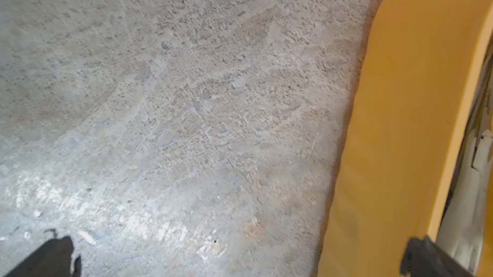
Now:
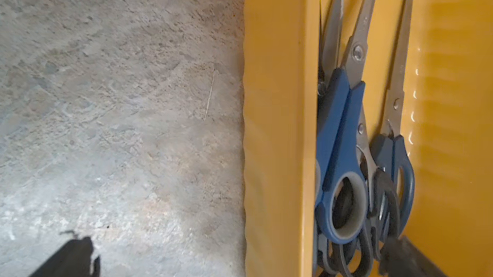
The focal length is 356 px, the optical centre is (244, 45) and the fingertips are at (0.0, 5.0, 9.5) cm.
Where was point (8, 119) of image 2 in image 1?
[165, 132]
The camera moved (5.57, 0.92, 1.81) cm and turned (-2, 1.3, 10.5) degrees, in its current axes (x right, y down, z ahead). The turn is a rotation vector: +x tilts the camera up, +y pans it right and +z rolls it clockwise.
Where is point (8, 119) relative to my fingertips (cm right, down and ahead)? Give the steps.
Same point in image 1: (165, 132)
Lens distortion: small
With the camera's turn undone = (165, 132) rotated by (2, -1.3, -10.5) degrees = (173, 133)
Disparity in x = 173 - 8 = 165 px
Pixels from centre = 173 - 244 = -71 px
Depth = (focal length * move right - pixels from centre * move ahead) / disparity = (356 * 5.57 - (-71) * 1.81) / 165 = (1982.92 - (-128.51)) / 165 = 2111.43 / 165 = 12.8 cm
Right of the camera ~ -8.5 cm
Down from the camera ~ 2.4 cm
From the fingertips = (right, down, depth) - fingertips = (-8.5, 2.4, 12.8) - (0.0, 5.0, 9.5) = (-8.5, -2.6, 3.3) cm
Between the fingers? no
